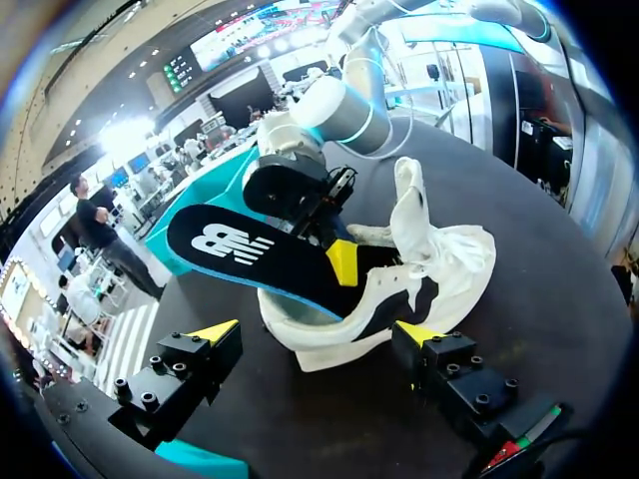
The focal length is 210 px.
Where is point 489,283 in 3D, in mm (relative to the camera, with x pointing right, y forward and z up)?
(224, 204, -51)

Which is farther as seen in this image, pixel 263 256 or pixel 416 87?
pixel 416 87

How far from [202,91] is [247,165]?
6651 millimetres

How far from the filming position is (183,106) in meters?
4.43

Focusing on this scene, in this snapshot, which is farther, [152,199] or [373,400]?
[152,199]

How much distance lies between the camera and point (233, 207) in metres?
0.38

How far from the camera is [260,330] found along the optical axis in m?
0.29

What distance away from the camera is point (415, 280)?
171mm

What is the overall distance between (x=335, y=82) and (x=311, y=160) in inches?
5.83

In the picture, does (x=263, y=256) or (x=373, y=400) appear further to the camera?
(x=373, y=400)

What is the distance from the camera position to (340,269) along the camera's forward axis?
0.18 m

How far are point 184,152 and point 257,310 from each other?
5903 mm

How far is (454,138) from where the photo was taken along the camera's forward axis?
1.662ft

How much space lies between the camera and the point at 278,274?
0.487ft

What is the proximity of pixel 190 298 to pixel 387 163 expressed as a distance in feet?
1.95

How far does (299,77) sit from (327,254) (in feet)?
15.14

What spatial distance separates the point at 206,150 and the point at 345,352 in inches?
231.20

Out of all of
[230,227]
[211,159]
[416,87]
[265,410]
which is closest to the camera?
[230,227]

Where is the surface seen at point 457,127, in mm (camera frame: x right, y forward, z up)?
(1280, 1391, 1073)

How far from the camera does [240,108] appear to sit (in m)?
4.60

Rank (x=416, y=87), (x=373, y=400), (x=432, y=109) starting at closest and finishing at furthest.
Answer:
1. (x=373, y=400)
2. (x=416, y=87)
3. (x=432, y=109)

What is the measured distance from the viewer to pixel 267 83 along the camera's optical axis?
14.290 ft

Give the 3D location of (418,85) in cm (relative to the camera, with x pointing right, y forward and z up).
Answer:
(106.4, 155.5, 167.6)
